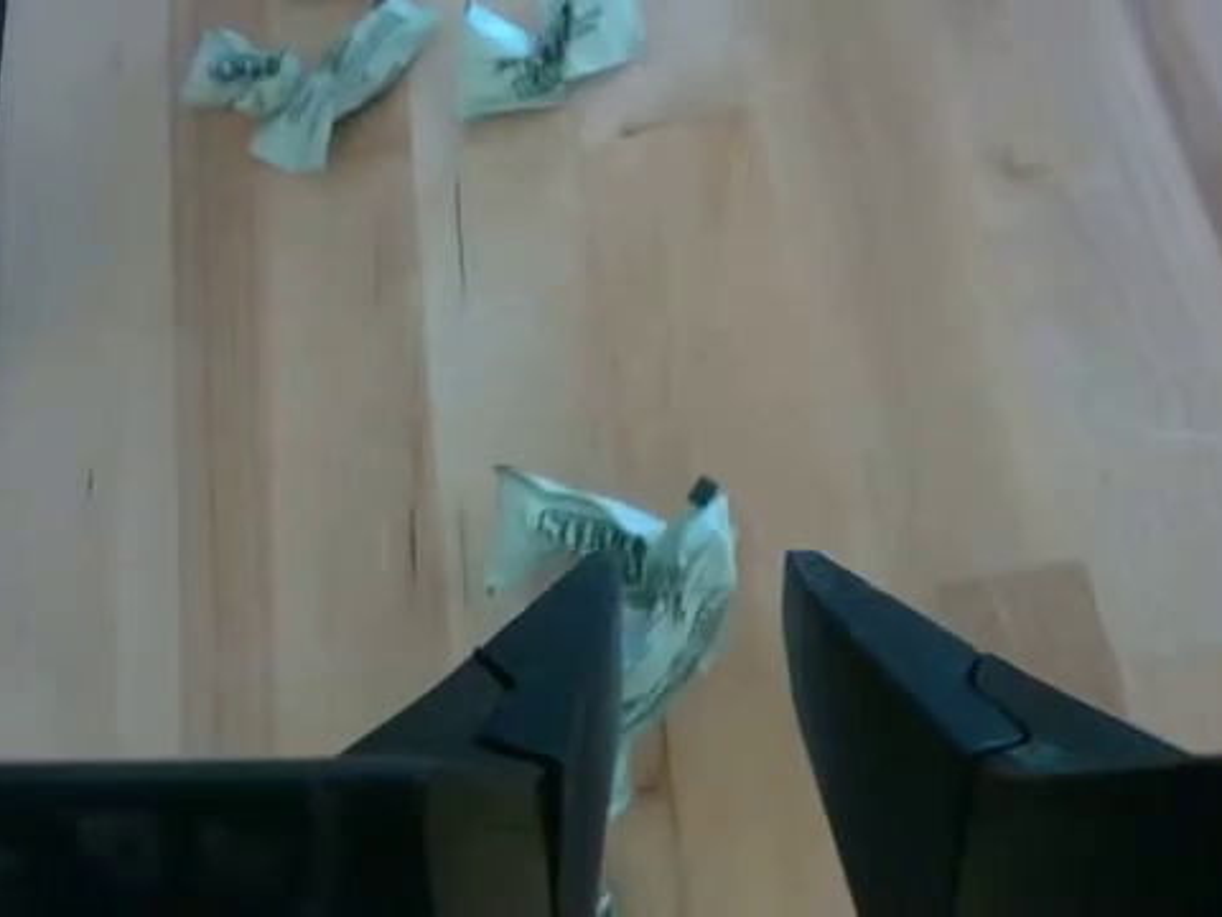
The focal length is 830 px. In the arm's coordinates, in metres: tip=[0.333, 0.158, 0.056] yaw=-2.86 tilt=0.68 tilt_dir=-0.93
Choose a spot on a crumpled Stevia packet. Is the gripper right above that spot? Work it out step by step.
Crumpled Stevia packet: at (683, 599)
Going straight down, the gripper lands at: (782, 626)
Gap right in the image ≈ -0.017 m
Gap up in the image ≈ 0.005 m
Image right, in the arm's axes = (cos(yaw), sin(yaw)) = (cos(-2.86), sin(-2.86)) = (-0.961, -0.278)
Image up, in the arm's axes = (-sin(yaw), cos(yaw)) = (0.278, -0.961)
Move = gap right × image right + gap up × image up = -0.017 × (-0.961, -0.278) + 0.005 × (0.278, -0.961) = (0.018, 0.000) m
Goal = tip + move = (0.333, 0.158) + (0.018, 0.000) = (0.351, 0.158) m
Distance to move = √(0.018² + 0.000²) = 0.018 m
Lined up (within 0.02 m)? 0.018 < 0.02, so yes
